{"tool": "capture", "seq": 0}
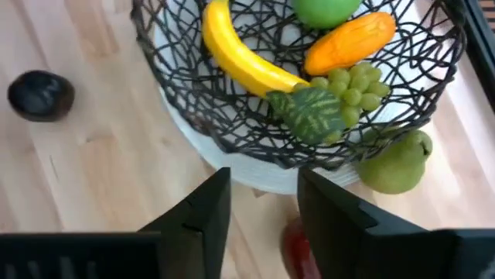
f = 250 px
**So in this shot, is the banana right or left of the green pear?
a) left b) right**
a) left

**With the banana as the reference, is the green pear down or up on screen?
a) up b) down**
b) down

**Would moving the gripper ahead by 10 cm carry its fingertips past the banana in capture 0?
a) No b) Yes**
a) No

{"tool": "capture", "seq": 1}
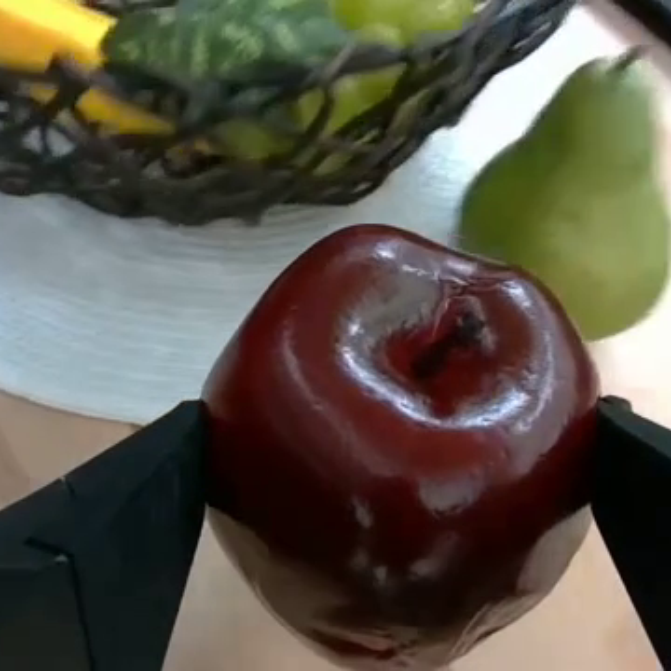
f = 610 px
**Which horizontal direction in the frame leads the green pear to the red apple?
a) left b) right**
a) left

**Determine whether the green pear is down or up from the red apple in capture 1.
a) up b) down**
a) up

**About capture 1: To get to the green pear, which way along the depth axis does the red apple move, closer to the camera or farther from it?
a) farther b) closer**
a) farther

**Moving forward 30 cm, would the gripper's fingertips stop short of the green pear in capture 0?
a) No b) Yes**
a) No

